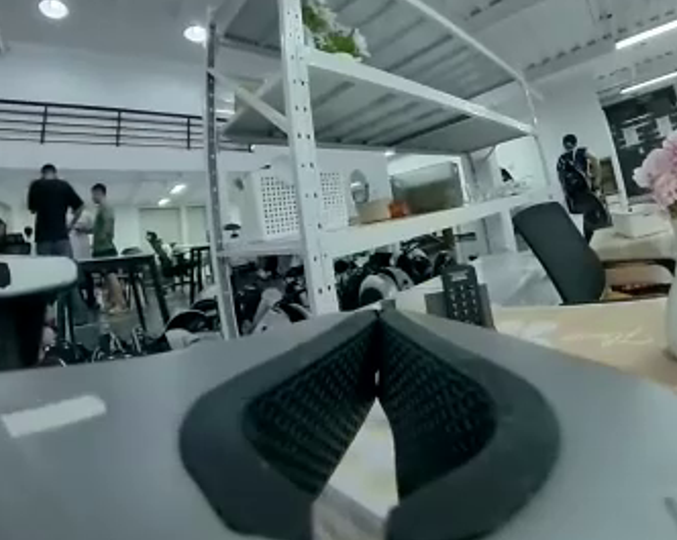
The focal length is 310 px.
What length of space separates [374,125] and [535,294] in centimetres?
109.8

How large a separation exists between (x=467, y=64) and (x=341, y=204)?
1.250 m

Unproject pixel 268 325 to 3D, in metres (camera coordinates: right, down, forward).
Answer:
(-0.322, 0.259, 1.497)

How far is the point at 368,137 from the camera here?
1.395 metres

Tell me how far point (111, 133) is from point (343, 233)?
22.912 ft

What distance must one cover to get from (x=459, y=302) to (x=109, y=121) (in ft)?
23.738

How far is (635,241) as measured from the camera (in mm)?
1218

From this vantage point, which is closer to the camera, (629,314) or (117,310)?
(629,314)

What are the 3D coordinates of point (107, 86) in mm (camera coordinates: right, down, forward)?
(-4534, -3017, 4513)

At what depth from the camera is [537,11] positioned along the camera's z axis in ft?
6.617

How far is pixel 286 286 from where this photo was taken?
2.111m

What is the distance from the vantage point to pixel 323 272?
2.015ft

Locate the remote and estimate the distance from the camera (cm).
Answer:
[463,296], 42.6 cm

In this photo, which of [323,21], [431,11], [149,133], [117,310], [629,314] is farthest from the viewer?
[149,133]

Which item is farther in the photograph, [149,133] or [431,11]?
[149,133]

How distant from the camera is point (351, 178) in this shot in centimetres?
473.1

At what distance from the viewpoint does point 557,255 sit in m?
0.988

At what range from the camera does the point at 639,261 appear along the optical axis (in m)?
1.040
